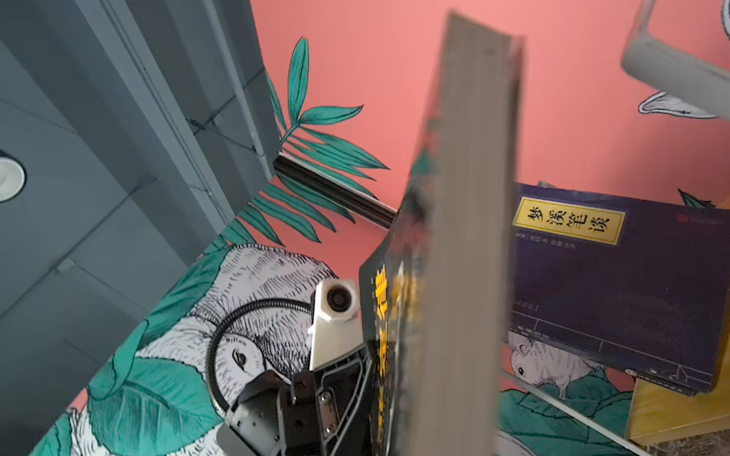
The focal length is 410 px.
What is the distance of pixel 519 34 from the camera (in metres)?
0.51

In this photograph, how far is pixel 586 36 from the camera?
0.47m

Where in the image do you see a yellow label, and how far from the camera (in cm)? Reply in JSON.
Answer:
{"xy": [569, 221], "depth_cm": 33.7}

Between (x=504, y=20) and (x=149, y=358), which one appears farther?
(x=149, y=358)

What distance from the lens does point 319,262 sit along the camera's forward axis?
90.3cm

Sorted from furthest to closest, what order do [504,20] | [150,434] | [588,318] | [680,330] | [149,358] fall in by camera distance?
1. [149,358]
2. [150,434]
3. [504,20]
4. [588,318]
5. [680,330]

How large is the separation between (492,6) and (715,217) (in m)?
0.36

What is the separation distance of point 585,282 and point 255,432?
0.26m

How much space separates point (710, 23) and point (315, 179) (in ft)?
2.59

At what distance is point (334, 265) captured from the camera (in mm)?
901

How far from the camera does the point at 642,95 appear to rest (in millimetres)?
471

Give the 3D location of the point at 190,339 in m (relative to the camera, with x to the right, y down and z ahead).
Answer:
(-0.326, 0.201, 0.828)

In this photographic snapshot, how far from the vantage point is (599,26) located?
449 mm

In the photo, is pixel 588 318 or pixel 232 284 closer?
pixel 588 318

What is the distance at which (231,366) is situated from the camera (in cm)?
79.7

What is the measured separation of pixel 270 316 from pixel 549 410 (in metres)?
0.57

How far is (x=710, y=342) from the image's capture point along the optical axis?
242 mm

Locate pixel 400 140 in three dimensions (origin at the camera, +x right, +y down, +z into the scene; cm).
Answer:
(7.3, -15.5, 78.8)
